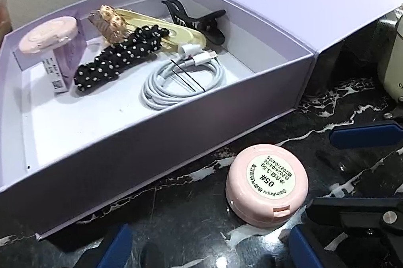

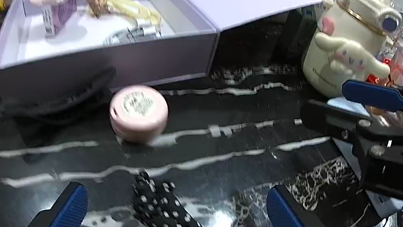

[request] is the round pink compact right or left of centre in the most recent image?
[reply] Left
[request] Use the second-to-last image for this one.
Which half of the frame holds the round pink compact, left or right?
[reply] Right
